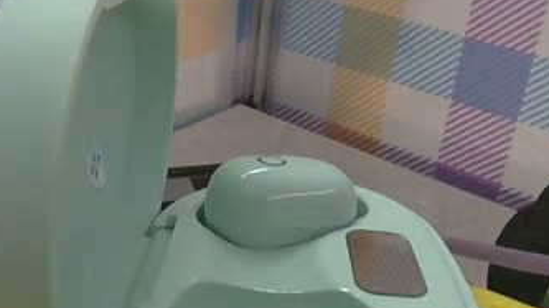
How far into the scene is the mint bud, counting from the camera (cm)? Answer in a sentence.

The distance from the camera to the mint bud is 8.2 centimetres.

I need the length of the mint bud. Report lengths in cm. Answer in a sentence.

The actual length of the mint bud is close to 2.0 centimetres.

